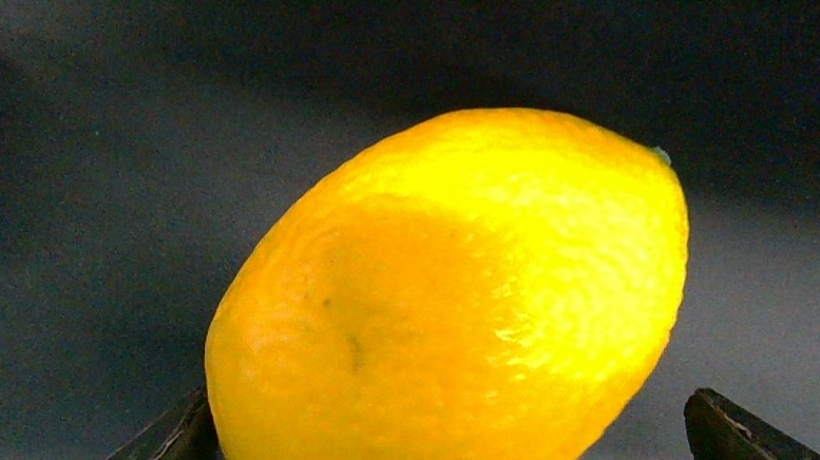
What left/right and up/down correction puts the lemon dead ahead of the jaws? Left by 0.2cm, up by 2.8cm.
